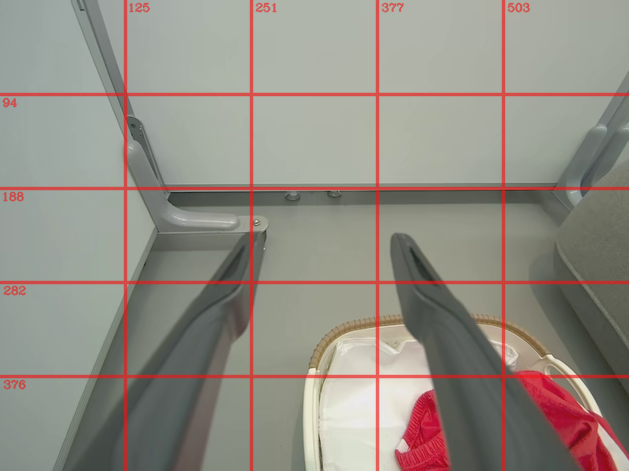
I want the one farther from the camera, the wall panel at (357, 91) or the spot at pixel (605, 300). the wall panel at (357, 91)
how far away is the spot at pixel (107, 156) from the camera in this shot 44.7 centimetres
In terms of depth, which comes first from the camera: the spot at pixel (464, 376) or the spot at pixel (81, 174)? the spot at pixel (464, 376)
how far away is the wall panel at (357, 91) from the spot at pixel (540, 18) 32.5 centimetres
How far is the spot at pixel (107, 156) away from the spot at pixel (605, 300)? 75.7 centimetres
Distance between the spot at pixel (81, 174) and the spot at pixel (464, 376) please 46.7 centimetres
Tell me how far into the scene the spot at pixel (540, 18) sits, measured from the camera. 50.5 centimetres
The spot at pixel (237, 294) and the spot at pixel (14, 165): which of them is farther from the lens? the spot at pixel (14, 165)
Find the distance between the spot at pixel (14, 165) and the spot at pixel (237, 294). 34.4 centimetres
